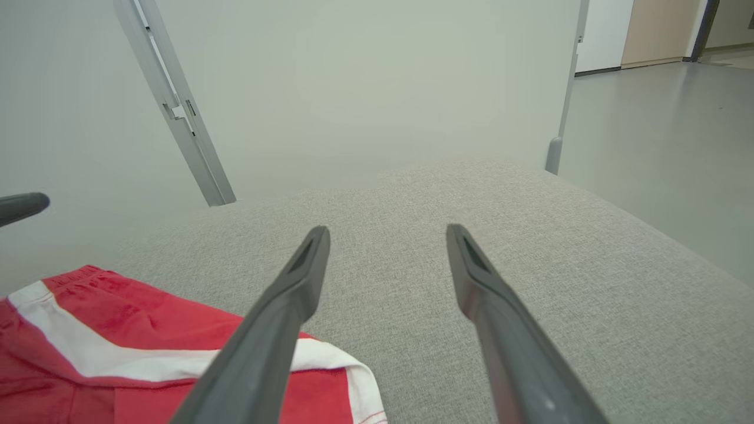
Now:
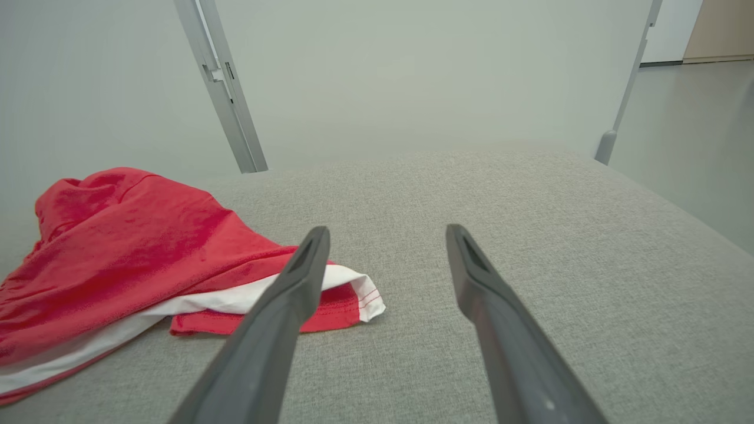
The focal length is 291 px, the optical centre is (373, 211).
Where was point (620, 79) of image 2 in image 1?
[558, 91]
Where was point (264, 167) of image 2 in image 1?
[232, 199]
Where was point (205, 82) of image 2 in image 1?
[167, 120]
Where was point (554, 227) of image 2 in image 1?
[498, 232]
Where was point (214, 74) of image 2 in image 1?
[175, 111]
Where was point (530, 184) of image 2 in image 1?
[478, 194]
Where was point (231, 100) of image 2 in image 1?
[192, 133]
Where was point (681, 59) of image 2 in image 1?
[619, 65]
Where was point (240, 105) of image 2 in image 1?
[202, 138]
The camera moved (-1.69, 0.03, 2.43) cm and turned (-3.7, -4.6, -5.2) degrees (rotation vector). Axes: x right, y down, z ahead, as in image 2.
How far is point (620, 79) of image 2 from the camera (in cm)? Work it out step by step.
Same point in image 1: (558, 91)
Lens distortion: too large to triangulate
Depth ~ 72.1 cm
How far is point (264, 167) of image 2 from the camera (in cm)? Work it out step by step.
Same point in image 1: (232, 199)
Lens distortion: small
With the camera's turn undone = (232, 199) rotated by (3.7, 4.6, 5.2) degrees = (261, 169)
Shift in x = 261 - 264 = -3 px, too small to triangulate
Depth ~ 77.2 cm
